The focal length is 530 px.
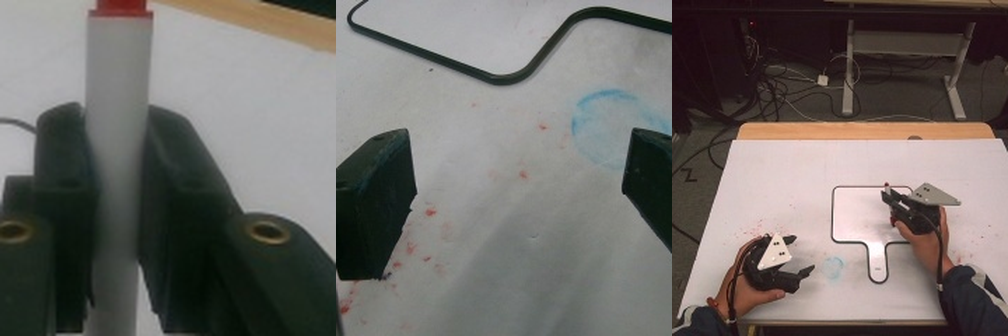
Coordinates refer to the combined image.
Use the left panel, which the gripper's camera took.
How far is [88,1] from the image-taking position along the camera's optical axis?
14.40 inches

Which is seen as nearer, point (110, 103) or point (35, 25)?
point (110, 103)

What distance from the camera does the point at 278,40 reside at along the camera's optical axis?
343 mm

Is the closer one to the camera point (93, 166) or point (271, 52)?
point (93, 166)

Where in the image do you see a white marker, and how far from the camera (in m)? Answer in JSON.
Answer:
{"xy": [118, 210], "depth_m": 0.095}

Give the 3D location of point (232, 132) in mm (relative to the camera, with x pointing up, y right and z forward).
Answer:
(17, 29, 260)

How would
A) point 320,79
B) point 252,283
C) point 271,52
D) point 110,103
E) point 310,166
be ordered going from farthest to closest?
point 271,52
point 320,79
point 310,166
point 110,103
point 252,283

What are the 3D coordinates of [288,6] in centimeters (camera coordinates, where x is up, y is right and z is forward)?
(51.8, 37.4, 175.9)

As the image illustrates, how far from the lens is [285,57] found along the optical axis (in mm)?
327

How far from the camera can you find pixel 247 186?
0.755 feet

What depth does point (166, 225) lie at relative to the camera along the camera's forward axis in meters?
0.081

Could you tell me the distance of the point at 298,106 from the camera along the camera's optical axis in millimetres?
286

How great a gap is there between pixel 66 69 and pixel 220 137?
95 mm

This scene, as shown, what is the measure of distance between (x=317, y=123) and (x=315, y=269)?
215 millimetres

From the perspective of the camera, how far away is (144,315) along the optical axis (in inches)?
6.70

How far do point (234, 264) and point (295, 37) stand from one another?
13.36 inches

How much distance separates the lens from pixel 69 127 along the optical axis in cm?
9.6

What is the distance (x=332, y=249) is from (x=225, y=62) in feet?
0.463
